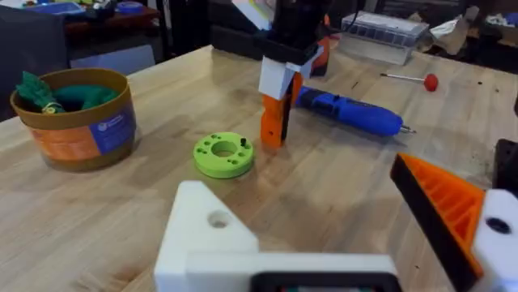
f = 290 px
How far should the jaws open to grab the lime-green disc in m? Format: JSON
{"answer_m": 0.084}

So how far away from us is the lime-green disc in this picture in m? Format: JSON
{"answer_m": 0.452}

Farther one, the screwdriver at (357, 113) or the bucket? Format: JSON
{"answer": "screwdriver"}

